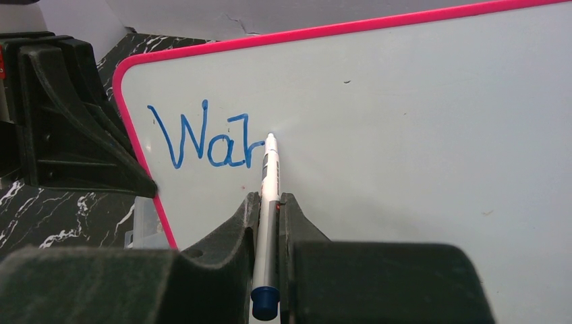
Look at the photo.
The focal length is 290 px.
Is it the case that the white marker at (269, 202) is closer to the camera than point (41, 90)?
Yes
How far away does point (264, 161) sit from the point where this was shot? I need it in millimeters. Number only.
176
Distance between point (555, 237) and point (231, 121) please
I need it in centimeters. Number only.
24.5
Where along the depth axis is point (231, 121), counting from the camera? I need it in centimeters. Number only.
20.1
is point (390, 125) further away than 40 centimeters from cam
No
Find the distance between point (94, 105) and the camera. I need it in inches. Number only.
8.3
